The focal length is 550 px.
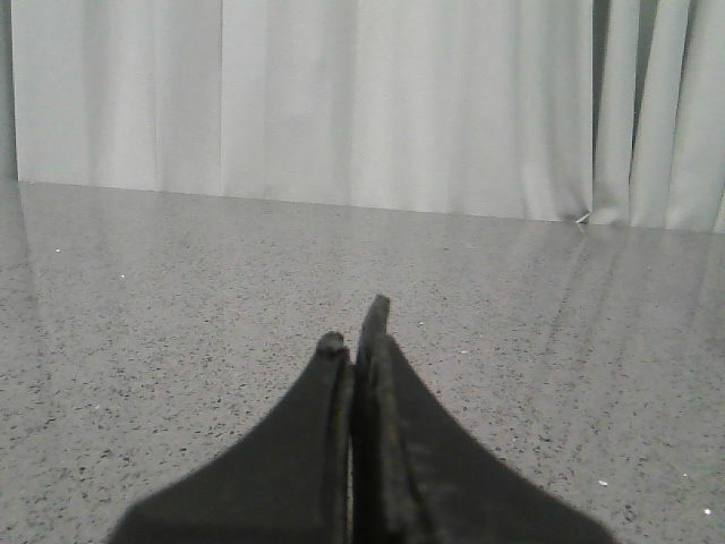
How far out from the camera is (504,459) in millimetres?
272

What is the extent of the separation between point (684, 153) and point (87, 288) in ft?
2.47

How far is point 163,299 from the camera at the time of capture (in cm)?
43.2

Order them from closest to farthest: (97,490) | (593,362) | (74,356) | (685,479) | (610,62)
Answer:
(97,490) < (685,479) < (74,356) < (593,362) < (610,62)

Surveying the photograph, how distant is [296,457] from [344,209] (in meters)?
0.71

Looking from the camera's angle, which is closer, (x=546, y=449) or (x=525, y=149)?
(x=546, y=449)

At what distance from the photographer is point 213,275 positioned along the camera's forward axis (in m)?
0.49

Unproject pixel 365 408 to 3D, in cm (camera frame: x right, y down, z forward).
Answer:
(0.0, 2.8, 9.6)

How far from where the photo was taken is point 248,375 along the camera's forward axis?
331 mm

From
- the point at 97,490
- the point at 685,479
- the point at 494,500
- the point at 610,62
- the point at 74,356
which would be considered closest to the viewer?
the point at 494,500

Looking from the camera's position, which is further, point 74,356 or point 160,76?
point 160,76

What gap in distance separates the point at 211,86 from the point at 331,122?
0.548 ft

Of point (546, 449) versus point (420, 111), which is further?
point (420, 111)

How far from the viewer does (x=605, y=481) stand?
262mm

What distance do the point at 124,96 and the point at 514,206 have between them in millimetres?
560

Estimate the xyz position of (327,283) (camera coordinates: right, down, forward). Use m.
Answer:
(-0.031, 0.033, 0.490)

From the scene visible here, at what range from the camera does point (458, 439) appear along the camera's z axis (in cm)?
7.5

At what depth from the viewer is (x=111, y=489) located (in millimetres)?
236

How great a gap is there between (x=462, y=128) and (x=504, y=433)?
0.54 metres

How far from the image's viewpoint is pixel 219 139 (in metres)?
0.77

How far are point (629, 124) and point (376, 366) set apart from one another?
771mm

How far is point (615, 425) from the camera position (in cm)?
30.8

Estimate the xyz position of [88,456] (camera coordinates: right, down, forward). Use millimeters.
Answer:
(-125, 95, 254)
